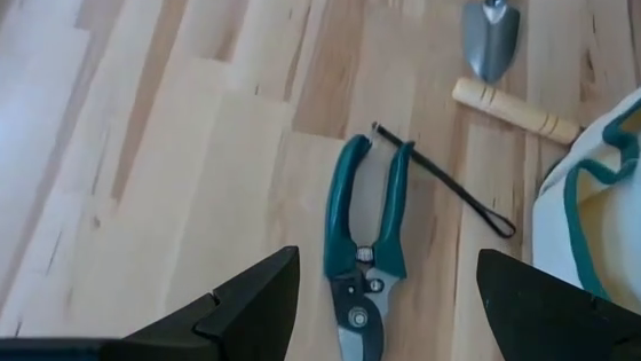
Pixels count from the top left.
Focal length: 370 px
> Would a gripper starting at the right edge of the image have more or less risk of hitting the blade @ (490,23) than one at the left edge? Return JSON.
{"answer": "more"}
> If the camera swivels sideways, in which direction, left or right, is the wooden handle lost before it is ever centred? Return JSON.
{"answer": "left"}
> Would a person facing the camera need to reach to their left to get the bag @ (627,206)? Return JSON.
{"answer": "yes"}
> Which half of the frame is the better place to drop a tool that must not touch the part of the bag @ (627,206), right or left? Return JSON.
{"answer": "left"}
